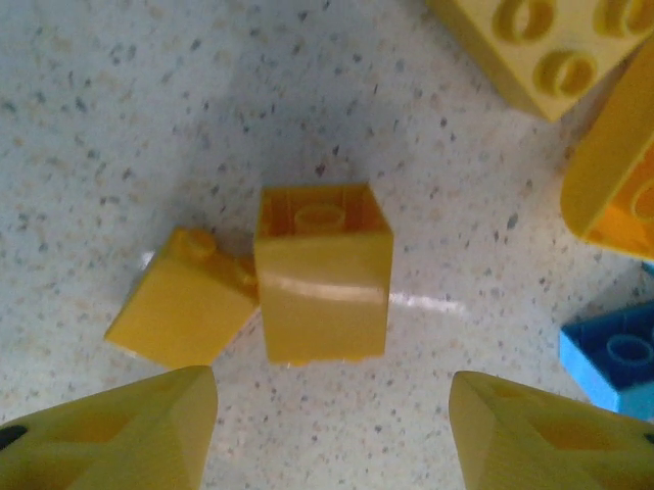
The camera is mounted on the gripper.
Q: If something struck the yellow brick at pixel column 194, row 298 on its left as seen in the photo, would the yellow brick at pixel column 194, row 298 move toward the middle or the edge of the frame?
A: The middle
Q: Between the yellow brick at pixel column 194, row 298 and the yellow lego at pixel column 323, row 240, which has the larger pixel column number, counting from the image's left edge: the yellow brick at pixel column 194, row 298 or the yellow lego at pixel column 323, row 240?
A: The yellow lego
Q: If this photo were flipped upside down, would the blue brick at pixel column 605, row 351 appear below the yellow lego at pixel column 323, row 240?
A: No
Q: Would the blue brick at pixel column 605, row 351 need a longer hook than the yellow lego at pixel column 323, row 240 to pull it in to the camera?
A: Yes
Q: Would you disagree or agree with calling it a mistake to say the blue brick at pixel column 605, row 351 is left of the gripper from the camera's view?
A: Agree
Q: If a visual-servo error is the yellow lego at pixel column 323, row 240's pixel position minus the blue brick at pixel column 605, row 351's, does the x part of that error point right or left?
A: Left
